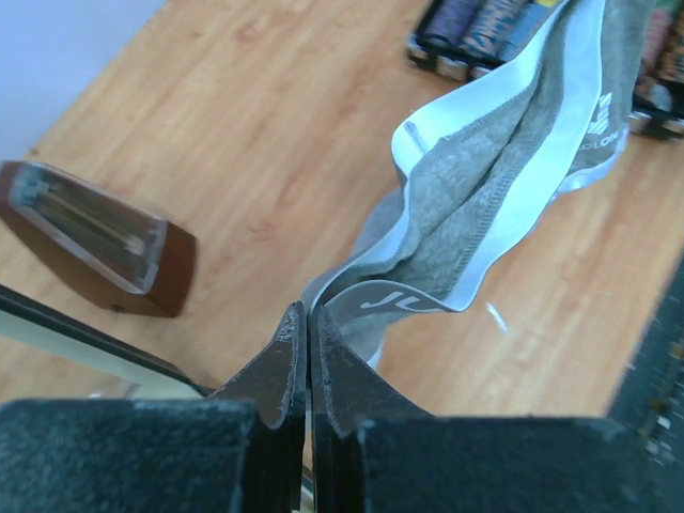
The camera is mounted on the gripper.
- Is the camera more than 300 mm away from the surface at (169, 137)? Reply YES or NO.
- YES.
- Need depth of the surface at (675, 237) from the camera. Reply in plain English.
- The surface at (675, 237) sits about 447 mm away.
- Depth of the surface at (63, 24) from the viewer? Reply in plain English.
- Around 536 mm.
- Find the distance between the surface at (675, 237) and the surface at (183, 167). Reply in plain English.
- Approximately 517 mm.
